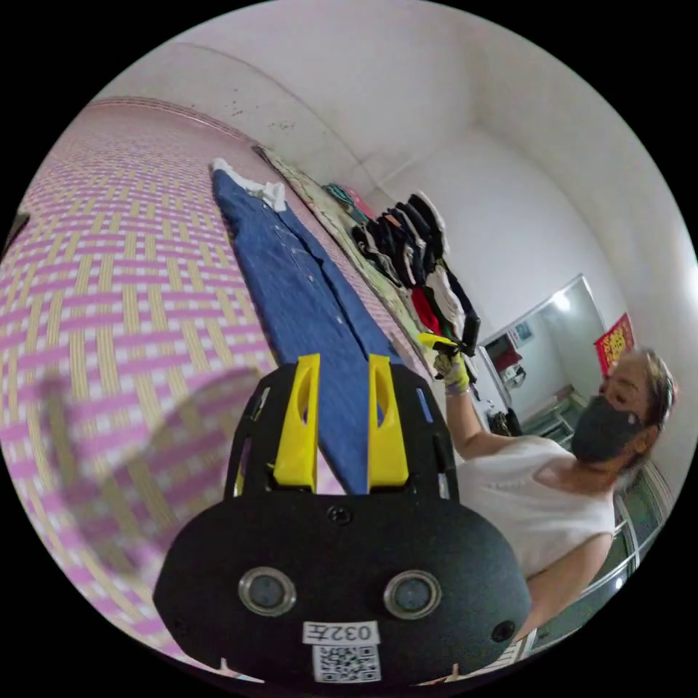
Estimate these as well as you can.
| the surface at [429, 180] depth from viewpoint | 70.1 inches |
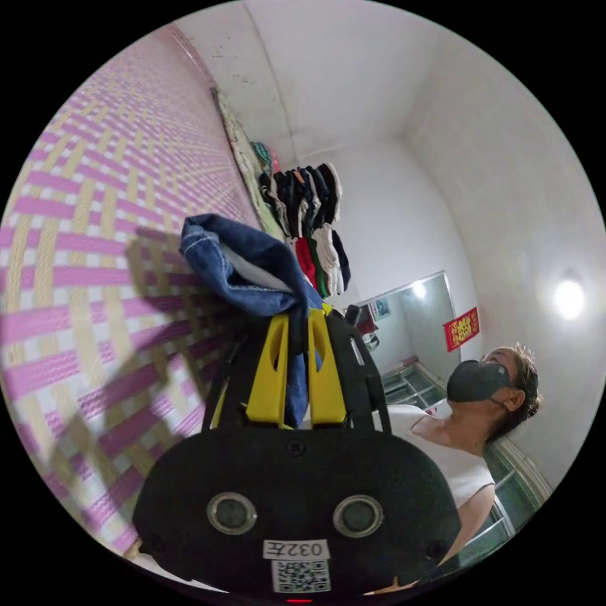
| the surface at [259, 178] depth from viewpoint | 35.1 inches |
